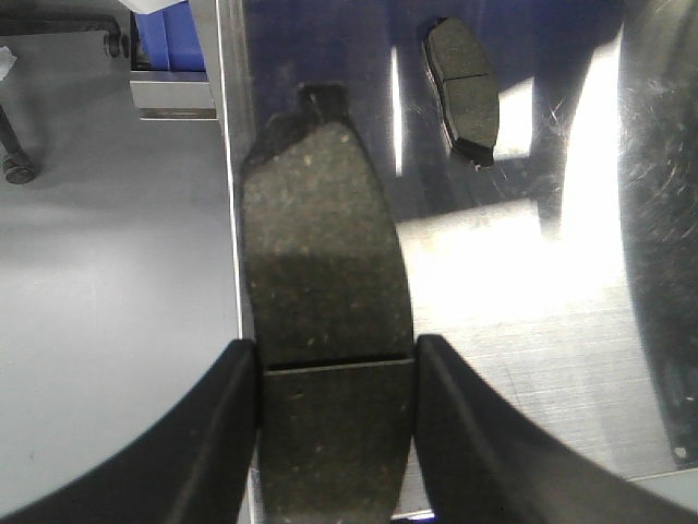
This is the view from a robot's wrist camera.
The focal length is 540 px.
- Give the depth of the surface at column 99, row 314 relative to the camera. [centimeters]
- about 108.9 cm
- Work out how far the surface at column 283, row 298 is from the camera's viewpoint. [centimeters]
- about 10.5 cm
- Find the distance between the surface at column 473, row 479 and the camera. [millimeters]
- about 80 mm
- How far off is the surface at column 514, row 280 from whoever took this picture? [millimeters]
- about 317 mm
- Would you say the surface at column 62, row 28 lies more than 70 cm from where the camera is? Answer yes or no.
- yes
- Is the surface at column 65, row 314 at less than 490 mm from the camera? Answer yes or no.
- no
